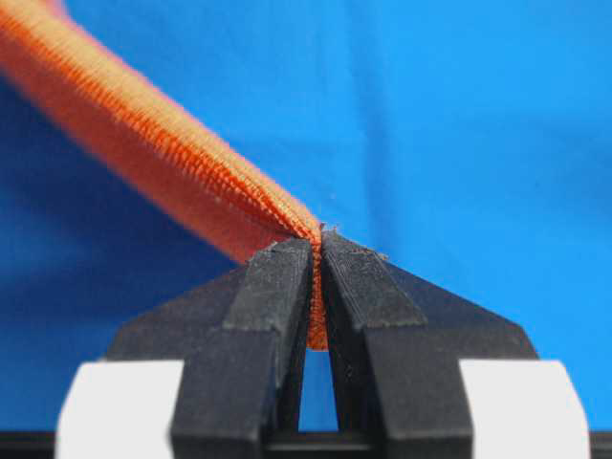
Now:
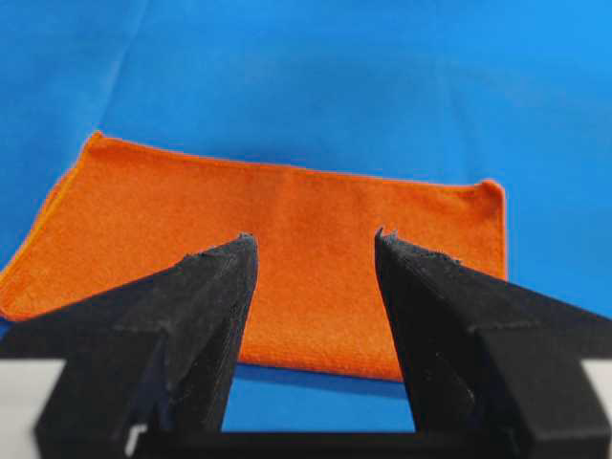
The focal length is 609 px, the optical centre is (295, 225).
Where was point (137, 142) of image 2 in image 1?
out of view
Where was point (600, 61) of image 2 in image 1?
out of view
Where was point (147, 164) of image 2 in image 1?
out of view
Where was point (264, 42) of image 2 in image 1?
out of view
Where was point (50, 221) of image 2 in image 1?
out of view
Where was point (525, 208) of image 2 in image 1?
[424, 131]
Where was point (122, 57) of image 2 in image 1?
out of view
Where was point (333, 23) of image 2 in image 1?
out of view
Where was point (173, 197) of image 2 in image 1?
out of view
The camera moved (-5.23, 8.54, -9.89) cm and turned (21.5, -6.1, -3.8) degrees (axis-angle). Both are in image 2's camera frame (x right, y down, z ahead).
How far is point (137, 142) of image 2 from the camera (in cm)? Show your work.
Same point in image 1: out of view, so can't triangulate
Estimated depth: about 44.2 cm
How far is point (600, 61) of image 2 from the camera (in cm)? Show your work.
Same point in image 1: out of view, so can't triangulate
Estimated depth: about 50.9 cm
